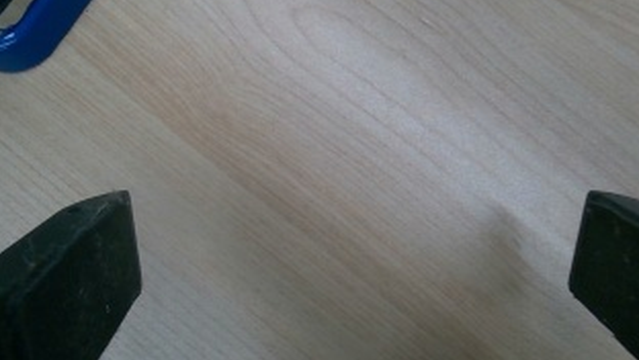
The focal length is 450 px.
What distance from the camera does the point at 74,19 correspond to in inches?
4.92

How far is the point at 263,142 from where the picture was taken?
0.389 ft

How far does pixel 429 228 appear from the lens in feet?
0.372

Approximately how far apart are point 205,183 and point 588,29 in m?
0.109

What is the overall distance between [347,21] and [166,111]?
5.5cm

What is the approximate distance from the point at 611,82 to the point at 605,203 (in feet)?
0.176

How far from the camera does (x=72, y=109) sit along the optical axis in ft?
0.402

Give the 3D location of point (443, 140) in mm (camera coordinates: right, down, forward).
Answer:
(32, -10, 116)

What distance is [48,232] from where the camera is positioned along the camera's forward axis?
6.8 cm

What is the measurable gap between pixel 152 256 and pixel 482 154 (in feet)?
0.295

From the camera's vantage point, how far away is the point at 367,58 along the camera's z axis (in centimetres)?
12.0

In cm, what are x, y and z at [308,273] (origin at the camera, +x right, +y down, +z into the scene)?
(-0.3, 2.4, 11.4)

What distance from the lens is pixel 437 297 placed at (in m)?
0.111

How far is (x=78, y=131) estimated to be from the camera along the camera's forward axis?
0.122 metres

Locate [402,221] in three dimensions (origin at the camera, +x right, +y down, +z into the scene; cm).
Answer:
(2.1, 1.1, 11.4)

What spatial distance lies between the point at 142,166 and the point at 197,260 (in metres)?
0.030

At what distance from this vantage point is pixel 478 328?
11.0 cm

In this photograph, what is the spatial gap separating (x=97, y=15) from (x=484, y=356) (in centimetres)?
13.8
